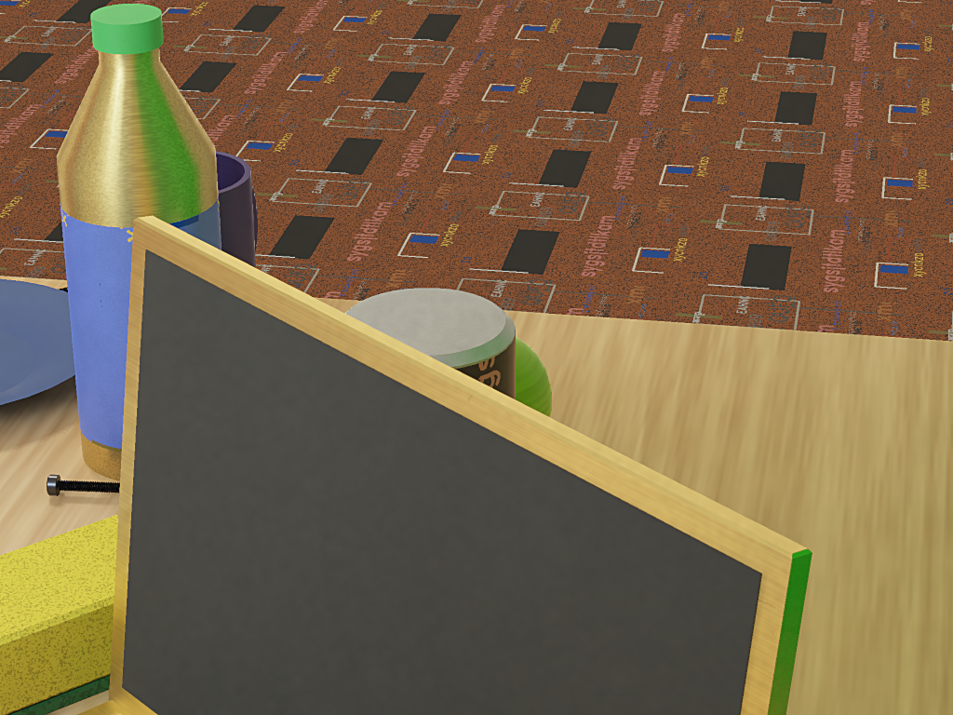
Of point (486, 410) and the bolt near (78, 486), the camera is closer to point (486, 410).
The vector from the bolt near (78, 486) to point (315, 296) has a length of 2.405 m.
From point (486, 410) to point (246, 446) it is 0.127 m.
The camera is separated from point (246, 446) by 0.805 m.
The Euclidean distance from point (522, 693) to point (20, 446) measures 0.461 m.
